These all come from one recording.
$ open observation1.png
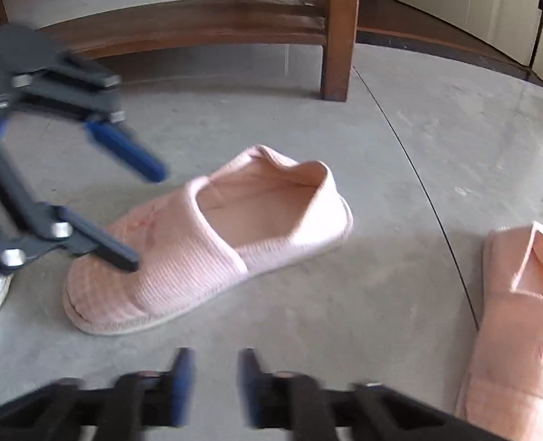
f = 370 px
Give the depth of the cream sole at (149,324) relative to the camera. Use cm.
23.4 cm.
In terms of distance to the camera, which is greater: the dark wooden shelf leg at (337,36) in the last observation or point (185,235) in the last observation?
The dark wooden shelf leg at (337,36) in the last observation.
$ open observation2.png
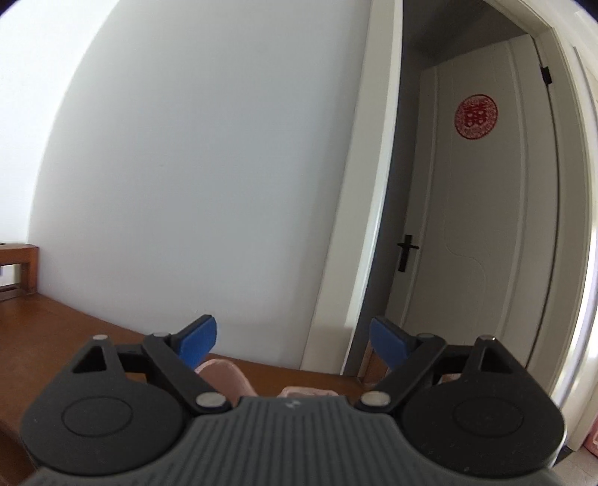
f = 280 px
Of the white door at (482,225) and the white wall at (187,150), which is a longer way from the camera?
The white door.
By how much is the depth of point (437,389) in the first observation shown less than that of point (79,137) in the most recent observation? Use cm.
19.1 cm.
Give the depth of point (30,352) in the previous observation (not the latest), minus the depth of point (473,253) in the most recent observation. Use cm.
-65.2 cm.
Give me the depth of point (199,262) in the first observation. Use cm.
21.7 cm.
